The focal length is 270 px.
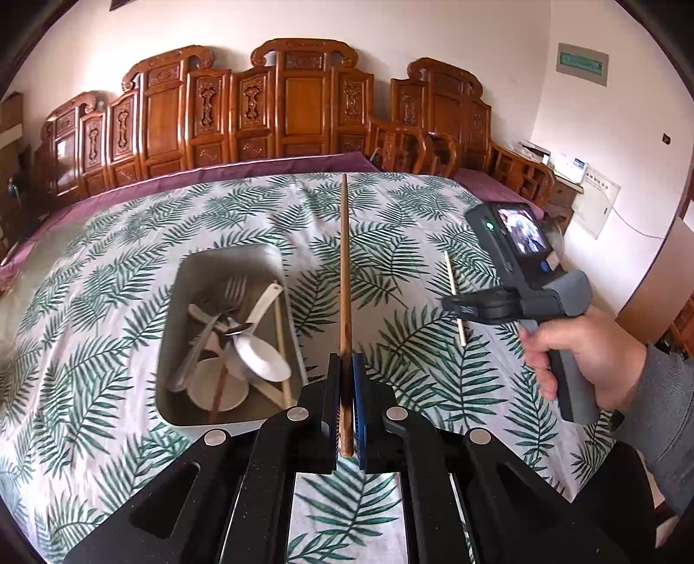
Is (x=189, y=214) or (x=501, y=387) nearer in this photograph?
(x=501, y=387)

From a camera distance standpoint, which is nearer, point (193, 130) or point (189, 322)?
point (189, 322)

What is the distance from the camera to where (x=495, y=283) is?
0.382 m

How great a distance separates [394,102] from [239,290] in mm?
1336

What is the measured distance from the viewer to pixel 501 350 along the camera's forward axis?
283 mm

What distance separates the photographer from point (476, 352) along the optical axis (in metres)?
0.280

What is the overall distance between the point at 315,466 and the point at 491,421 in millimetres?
228

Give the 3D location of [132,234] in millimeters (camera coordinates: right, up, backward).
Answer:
(-429, 122, -396)

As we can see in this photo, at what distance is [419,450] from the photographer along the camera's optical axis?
6.2 centimetres

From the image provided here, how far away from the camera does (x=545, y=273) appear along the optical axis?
0.549 feet

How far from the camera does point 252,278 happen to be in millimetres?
319

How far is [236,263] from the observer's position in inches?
11.96

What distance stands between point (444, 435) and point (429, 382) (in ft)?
0.618

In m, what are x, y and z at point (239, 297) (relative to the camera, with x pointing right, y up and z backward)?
(-0.127, -0.003, -0.300)

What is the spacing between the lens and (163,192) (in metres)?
0.533

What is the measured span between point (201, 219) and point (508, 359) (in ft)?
1.802

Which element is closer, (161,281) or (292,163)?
(161,281)

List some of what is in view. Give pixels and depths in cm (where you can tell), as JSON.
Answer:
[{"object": "pale wooden chopstick", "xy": [450, 275], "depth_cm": 37.3}, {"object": "grey tray", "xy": [229, 251], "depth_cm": 29.3}, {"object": "leaf-print cloth", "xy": [129, 347], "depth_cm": 23.1}, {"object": "dark brown chopstick", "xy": [344, 269]}]
